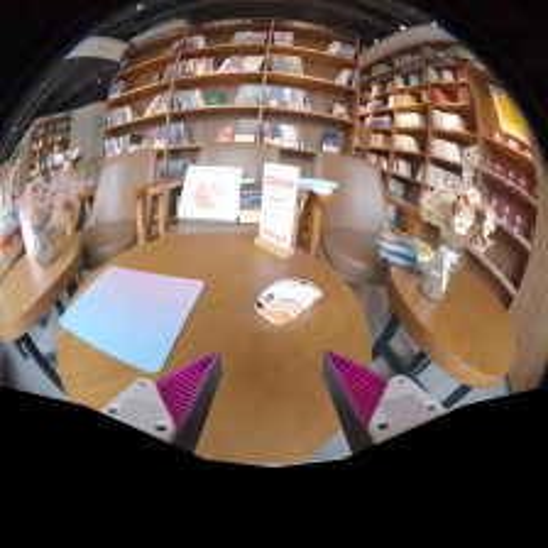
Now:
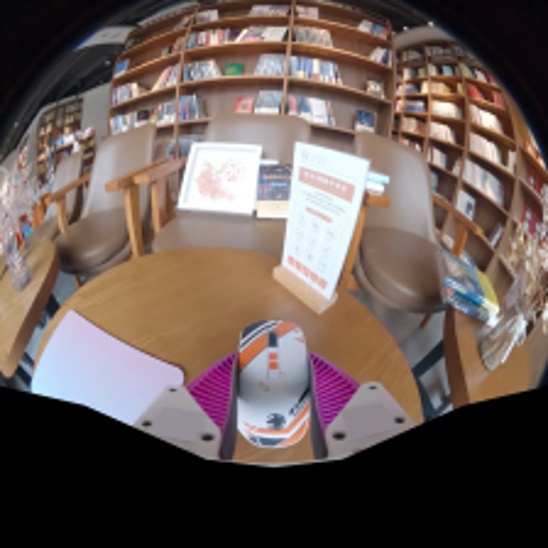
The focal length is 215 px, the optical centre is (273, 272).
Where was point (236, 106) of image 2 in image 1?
[217, 133]
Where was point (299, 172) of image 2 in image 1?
[267, 179]
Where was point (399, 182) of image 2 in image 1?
[355, 189]
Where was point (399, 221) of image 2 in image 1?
[356, 221]
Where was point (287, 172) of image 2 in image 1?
[261, 187]
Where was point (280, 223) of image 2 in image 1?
[256, 225]
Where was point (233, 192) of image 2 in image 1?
[221, 204]
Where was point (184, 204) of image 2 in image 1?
[183, 213]
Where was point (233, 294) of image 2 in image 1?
[230, 251]
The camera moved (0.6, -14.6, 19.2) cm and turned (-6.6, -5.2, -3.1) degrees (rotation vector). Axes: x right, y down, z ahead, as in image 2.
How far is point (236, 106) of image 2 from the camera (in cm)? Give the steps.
In image 1: (217, 133)
Lens distortion: too large to triangulate
Depth: about 139.4 cm
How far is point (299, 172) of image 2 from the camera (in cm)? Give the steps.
In image 1: (267, 179)
Lens distortion: too large to triangulate
Depth: about 24.8 cm
